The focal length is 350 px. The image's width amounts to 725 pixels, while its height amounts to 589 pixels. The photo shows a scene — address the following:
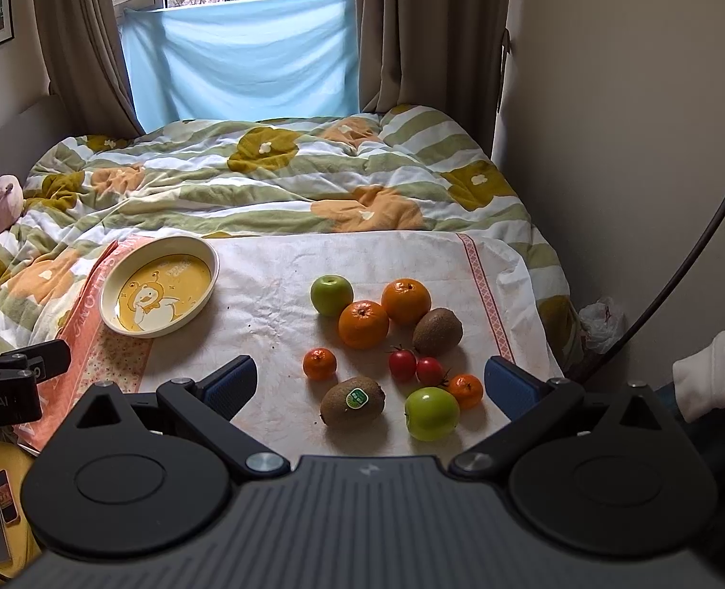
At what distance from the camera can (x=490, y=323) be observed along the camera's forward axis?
445mm

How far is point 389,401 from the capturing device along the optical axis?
1.227ft

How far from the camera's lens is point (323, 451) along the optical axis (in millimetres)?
333

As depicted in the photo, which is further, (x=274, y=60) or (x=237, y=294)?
(x=274, y=60)

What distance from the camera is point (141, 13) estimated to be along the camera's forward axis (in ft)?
3.299

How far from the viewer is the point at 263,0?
1.101 m

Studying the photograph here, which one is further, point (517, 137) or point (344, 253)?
point (517, 137)

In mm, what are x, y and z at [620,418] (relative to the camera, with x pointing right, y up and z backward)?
(60, -30, -64)

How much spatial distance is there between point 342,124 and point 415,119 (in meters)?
0.273

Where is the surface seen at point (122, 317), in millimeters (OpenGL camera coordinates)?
(-346, -38, -428)

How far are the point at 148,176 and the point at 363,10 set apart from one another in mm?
994

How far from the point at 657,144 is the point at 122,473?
0.943 meters

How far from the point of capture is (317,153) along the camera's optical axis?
1.003 meters

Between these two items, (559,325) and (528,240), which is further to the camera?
(528,240)

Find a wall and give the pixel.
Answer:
(625, 148)

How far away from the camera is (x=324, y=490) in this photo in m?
0.052

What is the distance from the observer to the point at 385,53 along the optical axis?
1.094 m

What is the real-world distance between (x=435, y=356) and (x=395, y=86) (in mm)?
1172
